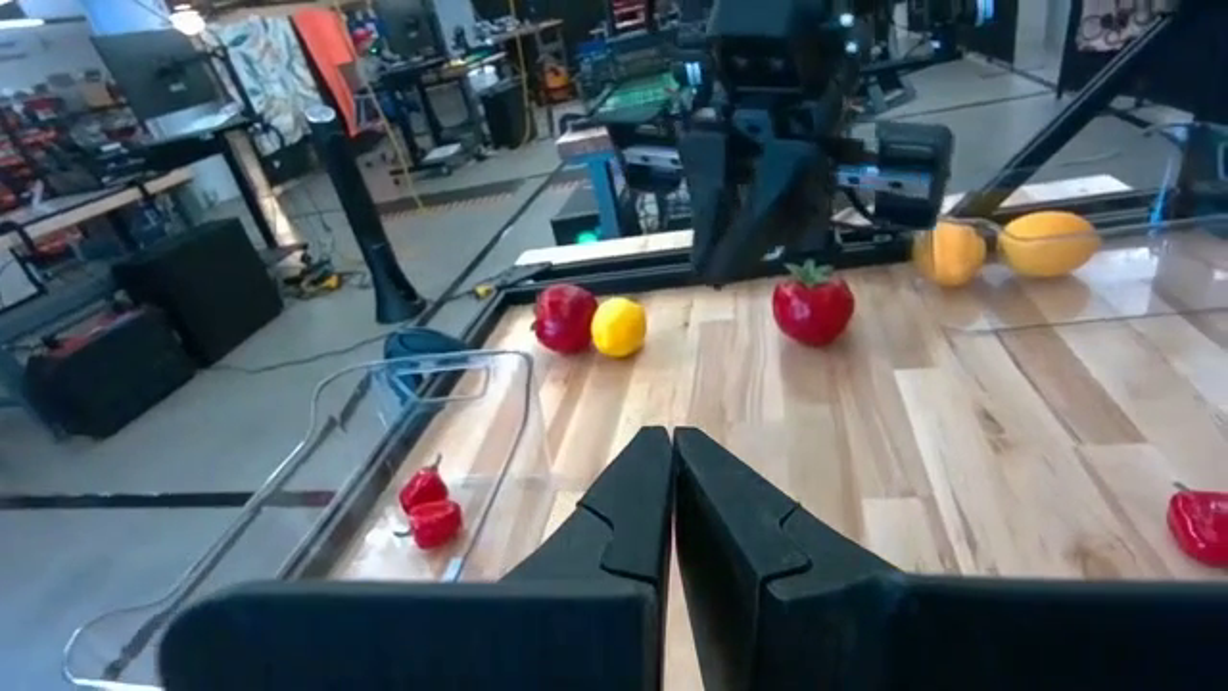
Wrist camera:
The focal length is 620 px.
Q: Ignore everything else; how wide is the yellow lemon at x=620, y=319?
A: 5.1cm
Q: Give your best guess for how wide the tomato at x=812, y=298 is.
A: 6.6cm
